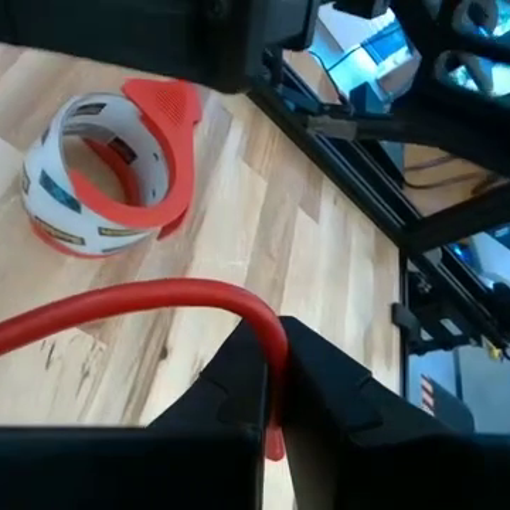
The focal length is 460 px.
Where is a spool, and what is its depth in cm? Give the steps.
Position in the image: (135, 126)
Edge pixels: (25, 163), (193, 172)
Size in the image = √((193 − 25)² + (172 − 163)²) = 168 px
True size ≈ 9.5 cm
Distance from the camera = focal length × true size ÷ size in the image = 460 × 9.5 ÷ 168 = 26.0 cm
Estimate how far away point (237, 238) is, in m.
0.377
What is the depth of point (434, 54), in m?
0.084
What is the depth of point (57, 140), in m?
0.229
